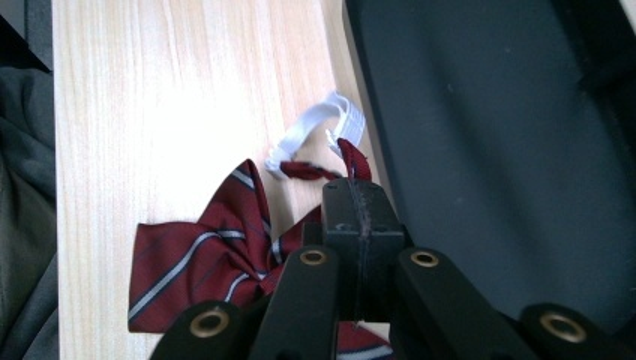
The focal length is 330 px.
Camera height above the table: 7.8 inches
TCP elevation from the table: 3.4 inches
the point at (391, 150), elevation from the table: 0.0 inches
